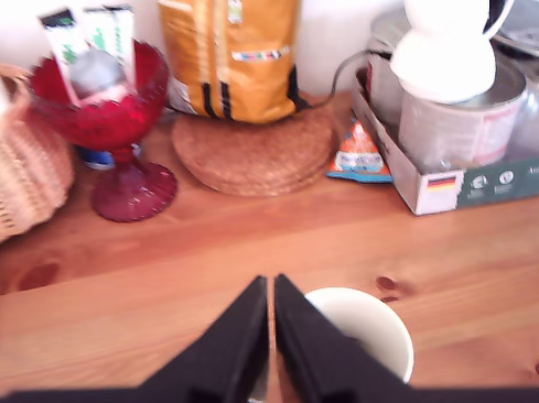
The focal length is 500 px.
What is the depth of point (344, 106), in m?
0.635
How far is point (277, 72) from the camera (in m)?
0.512
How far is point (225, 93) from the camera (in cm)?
52.6
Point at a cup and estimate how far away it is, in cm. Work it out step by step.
Position in the image: (362, 316)
Endpoints: (326, 287), (412, 357)
Apparent size = sqrt((412 - 326)^2 + (357 - 287)^2) = 111 px
Actual size ≈ 6.8 cm
Depth = focal length * actual size / apparent size = 500 * 6.8 / 111 = 30.6 cm
